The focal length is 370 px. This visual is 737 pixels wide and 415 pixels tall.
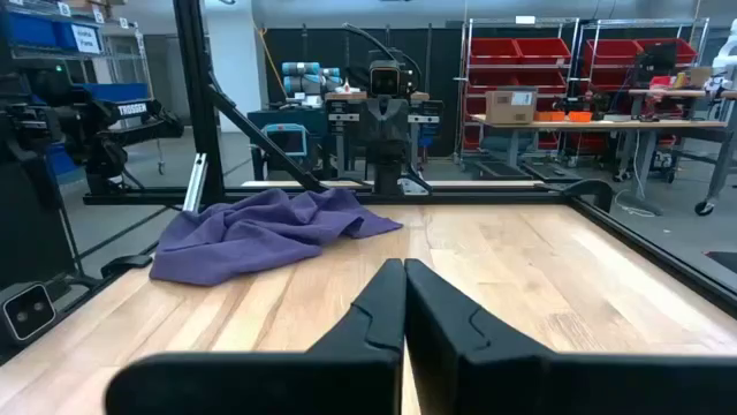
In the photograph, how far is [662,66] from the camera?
127.65 inches

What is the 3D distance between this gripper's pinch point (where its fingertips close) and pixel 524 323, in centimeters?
33.1

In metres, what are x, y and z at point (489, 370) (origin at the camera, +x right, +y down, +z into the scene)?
(0.016, 0.022, 0.050)

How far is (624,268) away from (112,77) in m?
4.860

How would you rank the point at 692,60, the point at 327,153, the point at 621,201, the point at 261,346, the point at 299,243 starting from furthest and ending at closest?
1. the point at 692,60
2. the point at 621,201
3. the point at 327,153
4. the point at 299,243
5. the point at 261,346

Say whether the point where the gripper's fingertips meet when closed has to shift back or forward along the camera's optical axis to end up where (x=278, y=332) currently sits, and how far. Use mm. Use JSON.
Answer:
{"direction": "forward", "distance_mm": 268}

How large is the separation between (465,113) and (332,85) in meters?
1.421

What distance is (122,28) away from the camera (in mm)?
3878

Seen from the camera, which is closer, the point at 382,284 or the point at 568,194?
the point at 382,284

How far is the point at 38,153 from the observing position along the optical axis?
23.32 inches

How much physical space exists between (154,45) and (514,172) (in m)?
4.256

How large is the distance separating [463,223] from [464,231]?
3.7cm

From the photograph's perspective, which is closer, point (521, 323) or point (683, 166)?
point (521, 323)

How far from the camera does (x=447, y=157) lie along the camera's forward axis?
3.957 metres

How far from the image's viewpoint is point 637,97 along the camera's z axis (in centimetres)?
299.8

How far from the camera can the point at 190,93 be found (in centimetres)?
70.8

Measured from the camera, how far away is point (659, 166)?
341.5cm

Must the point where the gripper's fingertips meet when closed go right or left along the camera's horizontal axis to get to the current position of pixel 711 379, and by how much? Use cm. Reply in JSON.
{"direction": "right", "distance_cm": 2.2}

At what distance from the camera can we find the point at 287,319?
0.396 metres

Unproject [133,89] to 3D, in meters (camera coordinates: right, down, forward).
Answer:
(-2.488, -1.254, 3.888)

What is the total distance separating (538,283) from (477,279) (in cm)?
7.4

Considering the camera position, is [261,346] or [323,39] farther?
[323,39]

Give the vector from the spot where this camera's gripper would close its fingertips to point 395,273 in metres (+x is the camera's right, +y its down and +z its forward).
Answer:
(-0.004, -0.002, -0.016)

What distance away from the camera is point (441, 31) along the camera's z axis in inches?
145.85

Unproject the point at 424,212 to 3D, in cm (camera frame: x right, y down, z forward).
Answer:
(10.2, 0.7, 71.1)

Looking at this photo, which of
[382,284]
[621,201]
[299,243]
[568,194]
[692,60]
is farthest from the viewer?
[692,60]

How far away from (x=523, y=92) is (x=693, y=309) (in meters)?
2.385
